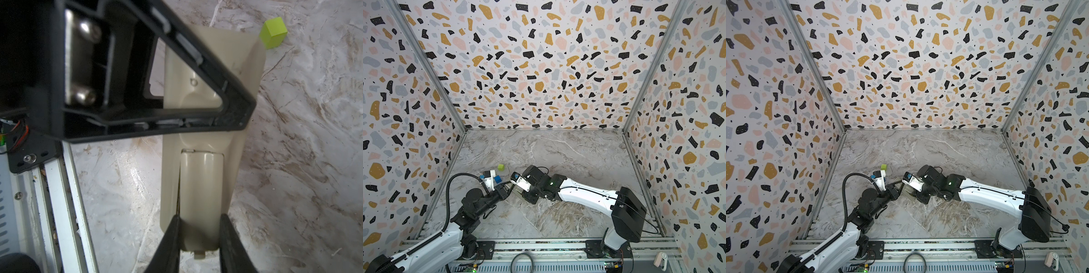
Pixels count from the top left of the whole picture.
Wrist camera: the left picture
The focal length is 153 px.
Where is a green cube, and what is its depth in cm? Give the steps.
Pixel: (273, 32)
Edge pixels: (267, 20), (278, 45)
Span in the image = √((278 - 267)² + (45 - 20)²) = 27 px
Physical span ≈ 4.4 cm
Distance = focal length · physical span / span in the image = 153 · 4.4 / 27 = 24.9 cm
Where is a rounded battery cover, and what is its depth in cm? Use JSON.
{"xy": [201, 184], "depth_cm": 8.4}
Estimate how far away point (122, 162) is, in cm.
23.6
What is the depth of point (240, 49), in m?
0.068
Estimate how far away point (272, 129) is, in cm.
24.7
